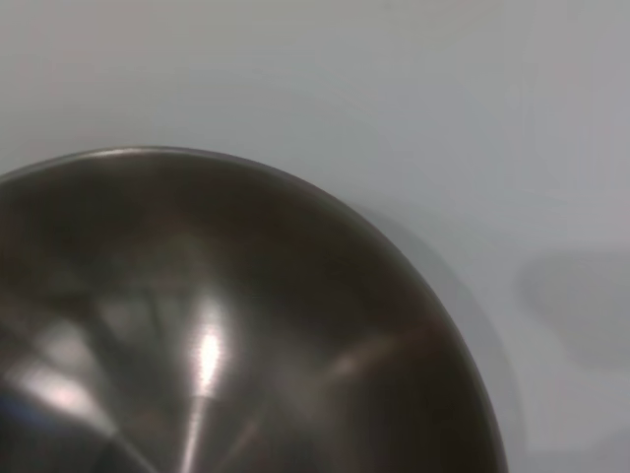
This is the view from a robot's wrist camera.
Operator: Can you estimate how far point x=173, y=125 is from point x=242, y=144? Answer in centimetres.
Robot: 3.5 cm
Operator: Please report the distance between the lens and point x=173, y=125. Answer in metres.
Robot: 0.287 m
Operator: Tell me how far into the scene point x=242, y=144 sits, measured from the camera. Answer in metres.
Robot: 0.282 m
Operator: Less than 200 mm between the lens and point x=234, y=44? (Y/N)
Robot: N
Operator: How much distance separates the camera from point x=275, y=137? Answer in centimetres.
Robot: 28.3 cm
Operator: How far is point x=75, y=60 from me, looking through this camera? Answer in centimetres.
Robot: 29.8 cm
